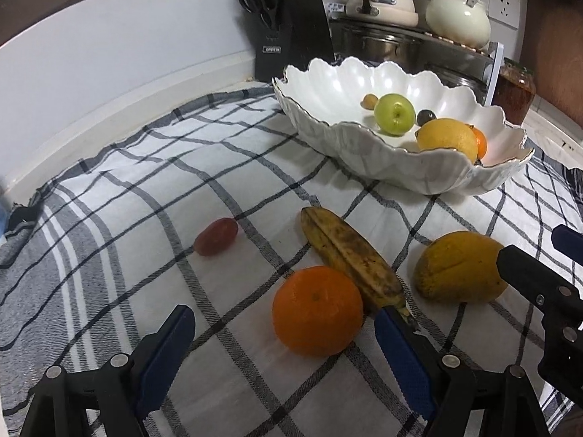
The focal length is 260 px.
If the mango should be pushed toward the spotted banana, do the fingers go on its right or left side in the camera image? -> right
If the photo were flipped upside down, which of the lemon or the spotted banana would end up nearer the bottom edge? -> the lemon
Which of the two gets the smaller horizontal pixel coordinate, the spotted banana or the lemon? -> the spotted banana
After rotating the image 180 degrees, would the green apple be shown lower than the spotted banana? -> yes
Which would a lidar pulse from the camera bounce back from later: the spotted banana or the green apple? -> the green apple
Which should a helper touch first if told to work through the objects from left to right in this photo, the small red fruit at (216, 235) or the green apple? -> the small red fruit
